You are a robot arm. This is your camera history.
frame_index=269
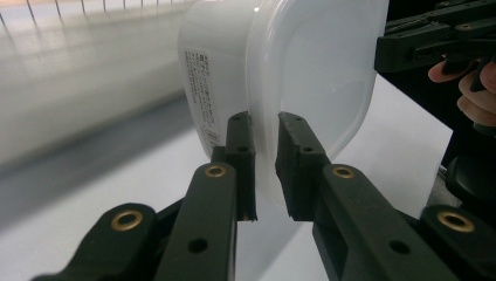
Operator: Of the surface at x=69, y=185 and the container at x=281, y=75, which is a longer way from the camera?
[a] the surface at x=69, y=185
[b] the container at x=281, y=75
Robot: a
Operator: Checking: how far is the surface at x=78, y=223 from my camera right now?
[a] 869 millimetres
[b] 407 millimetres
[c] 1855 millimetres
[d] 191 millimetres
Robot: d
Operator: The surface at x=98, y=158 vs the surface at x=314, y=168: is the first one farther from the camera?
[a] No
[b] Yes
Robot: b
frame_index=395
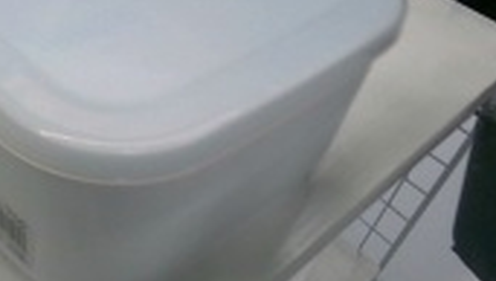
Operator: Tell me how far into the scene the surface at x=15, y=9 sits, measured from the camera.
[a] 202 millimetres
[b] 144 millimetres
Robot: b
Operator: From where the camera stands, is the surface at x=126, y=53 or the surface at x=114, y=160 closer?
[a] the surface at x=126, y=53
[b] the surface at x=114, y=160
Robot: b
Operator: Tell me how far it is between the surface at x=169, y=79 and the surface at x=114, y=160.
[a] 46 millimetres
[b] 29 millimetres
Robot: b
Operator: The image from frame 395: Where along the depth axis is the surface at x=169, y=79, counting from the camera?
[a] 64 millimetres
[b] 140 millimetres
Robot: b
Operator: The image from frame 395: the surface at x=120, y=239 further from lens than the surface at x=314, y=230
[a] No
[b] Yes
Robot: a
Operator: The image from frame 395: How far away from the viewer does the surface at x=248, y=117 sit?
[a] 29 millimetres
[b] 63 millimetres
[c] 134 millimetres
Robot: c
